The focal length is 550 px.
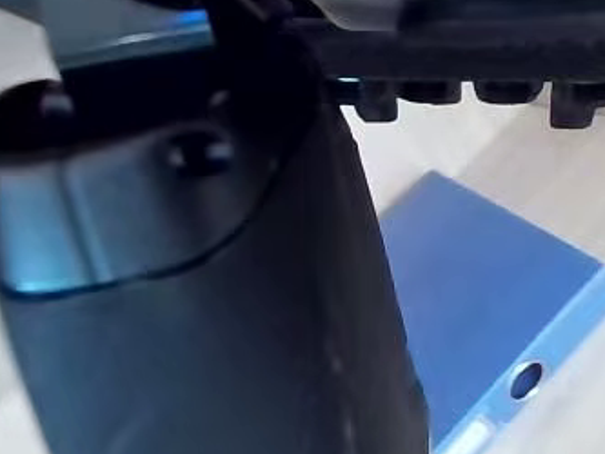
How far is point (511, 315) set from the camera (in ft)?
0.97

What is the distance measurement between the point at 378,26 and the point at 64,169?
34 millimetres

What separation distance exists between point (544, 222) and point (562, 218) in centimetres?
1.4

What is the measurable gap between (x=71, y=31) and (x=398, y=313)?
0.161ft

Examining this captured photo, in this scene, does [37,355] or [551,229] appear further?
[551,229]

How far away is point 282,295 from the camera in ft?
0.17

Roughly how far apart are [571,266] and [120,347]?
11.34 inches

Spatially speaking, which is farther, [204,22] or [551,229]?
[551,229]

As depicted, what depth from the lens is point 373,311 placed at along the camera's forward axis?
0.07m

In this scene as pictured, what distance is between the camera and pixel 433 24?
57 millimetres

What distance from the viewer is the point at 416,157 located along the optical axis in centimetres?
46.7

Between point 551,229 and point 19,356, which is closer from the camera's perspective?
point 19,356

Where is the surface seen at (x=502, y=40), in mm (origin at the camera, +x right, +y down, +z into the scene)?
(23, -22, 60)

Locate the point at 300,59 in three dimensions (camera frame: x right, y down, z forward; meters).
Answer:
(0.000, -0.018, 0.061)

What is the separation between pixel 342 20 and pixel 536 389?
0.889 ft

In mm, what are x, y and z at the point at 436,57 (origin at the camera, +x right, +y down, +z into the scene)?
(17, -22, 68)

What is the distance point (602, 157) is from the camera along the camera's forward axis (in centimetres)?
35.5

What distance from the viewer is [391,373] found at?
0.07 m

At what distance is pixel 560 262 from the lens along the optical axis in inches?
11.59

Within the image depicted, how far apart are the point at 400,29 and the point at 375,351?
0.122 ft

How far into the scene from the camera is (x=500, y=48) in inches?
2.46
